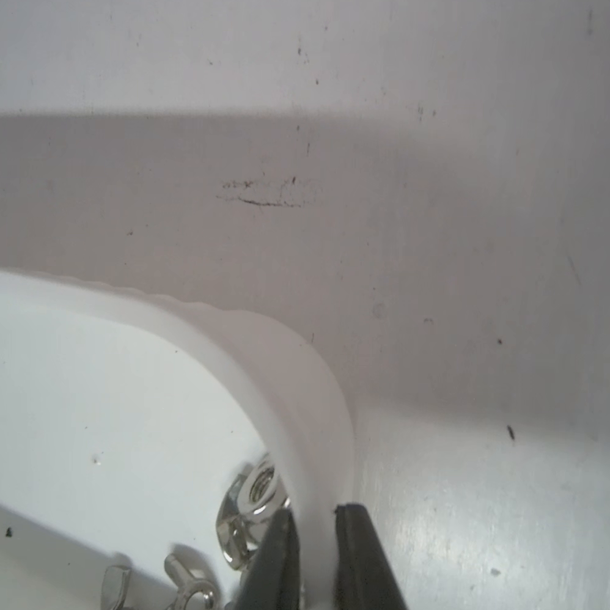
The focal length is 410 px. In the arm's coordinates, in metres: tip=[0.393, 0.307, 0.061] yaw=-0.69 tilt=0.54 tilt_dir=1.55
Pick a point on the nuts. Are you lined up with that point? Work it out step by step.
Nuts: at (182, 595)
Going straight down, the gripper lands at: (329, 450)
Error right in the image ≈ -0.057 m
Error up in the image ≈ -0.064 m
Image right, in the arm's axes = (cos(yaw), sin(yaw)) = (cos(-0.69), sin(-0.69)) = (0.771, -0.637)
Image up, in the arm's axes = (-sin(yaw), cos(yaw)) = (0.637, 0.771)
Move = error right · image right + error up · image up = -0.057 · (0.771, -0.637) + (-0.064) · (0.637, 0.771) = (-0.085, -0.013) m
New position = tip + move = (0.393, 0.307) + (-0.085, -0.013) = (0.308, 0.294) m
Distance to move = √((-0.085)² + (-0.013)²) = 0.086 m
Lined up (within 0.02 m)? 0.086 ≥ 0.02, so no
